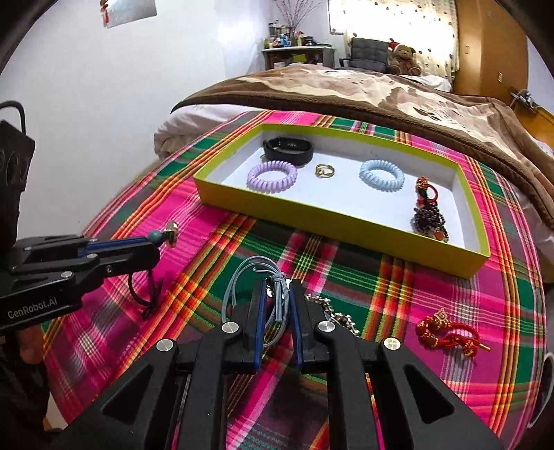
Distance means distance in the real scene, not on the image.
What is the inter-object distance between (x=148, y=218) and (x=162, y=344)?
191mm

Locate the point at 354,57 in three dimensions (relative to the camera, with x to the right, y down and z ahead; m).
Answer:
(0.865, -1.920, 1.634)

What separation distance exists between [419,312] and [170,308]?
184mm

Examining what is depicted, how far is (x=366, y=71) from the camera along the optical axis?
126.3 cm

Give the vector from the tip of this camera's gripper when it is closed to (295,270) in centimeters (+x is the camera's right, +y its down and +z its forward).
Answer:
(1.4, -0.9, 2.7)

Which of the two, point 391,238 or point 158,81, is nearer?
point 391,238

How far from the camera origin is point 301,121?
0.343 metres

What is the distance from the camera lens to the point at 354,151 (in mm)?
245

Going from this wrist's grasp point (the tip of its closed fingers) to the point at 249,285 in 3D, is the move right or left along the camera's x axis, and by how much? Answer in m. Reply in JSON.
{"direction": "left", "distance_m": 0.020}

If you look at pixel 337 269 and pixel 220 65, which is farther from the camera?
pixel 220 65

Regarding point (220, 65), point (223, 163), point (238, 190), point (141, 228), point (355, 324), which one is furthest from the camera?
point (220, 65)

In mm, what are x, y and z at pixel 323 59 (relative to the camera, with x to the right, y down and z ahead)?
(495, -1789, 1627)

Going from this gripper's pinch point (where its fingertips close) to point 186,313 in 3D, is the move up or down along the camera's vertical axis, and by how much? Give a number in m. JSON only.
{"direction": "down", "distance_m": 0.023}

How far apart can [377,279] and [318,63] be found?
244.8 cm

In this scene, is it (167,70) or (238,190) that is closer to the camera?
(238,190)

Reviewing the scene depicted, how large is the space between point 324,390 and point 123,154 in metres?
1.517

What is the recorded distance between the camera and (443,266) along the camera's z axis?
12.9 centimetres

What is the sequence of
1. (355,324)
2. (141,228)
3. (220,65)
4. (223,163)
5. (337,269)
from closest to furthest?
(355,324) → (337,269) → (141,228) → (223,163) → (220,65)

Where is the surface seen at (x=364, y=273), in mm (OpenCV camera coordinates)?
(66, 30, 146)

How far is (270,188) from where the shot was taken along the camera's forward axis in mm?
211

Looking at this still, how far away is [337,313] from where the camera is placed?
0.426 feet

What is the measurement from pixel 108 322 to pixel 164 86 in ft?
5.246

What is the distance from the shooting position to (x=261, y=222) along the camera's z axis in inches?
7.50

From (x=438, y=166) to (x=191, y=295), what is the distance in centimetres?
29.9

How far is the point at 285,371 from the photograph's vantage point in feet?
0.357

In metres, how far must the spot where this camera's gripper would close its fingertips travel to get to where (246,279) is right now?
0.033

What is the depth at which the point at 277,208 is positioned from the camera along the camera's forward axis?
170mm
